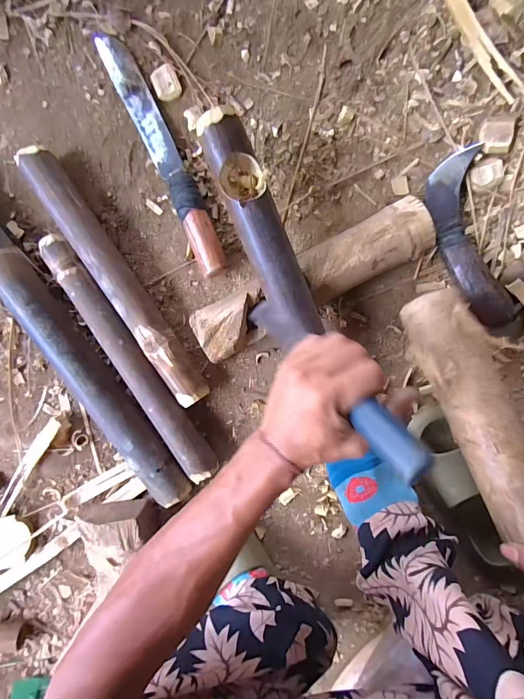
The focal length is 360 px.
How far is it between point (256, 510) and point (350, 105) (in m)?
0.487

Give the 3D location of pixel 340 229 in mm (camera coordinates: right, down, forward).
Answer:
(105, -158, 478)

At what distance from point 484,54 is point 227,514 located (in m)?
0.585

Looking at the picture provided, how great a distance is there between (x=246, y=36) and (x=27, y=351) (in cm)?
52.7

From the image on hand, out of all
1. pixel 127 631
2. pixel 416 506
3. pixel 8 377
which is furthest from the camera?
pixel 8 377

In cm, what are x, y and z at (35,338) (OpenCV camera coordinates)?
(-29.4, -1.3, 47.4)

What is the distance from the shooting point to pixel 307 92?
46.6 cm

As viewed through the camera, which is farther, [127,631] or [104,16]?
[104,16]

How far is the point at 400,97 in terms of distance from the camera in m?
0.454

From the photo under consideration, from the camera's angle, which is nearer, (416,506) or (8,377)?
(416,506)

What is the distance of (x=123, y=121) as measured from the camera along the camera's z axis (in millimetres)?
492

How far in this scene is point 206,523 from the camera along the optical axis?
0.280m

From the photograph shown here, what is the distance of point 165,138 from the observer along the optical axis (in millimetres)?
481

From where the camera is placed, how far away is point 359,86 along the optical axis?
461 mm

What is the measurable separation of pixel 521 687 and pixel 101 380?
48.7 centimetres

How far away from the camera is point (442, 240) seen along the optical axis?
44.9 centimetres

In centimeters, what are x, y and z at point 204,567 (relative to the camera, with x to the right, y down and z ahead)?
(-4.4, 16.8, 27.1)

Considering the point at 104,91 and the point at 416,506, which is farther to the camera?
the point at 104,91

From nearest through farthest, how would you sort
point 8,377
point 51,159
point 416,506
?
point 416,506 < point 51,159 < point 8,377

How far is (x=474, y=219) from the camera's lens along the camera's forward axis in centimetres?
45.2

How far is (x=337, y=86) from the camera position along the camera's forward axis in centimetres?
46.2

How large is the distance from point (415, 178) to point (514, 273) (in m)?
0.174

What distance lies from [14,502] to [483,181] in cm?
80.1
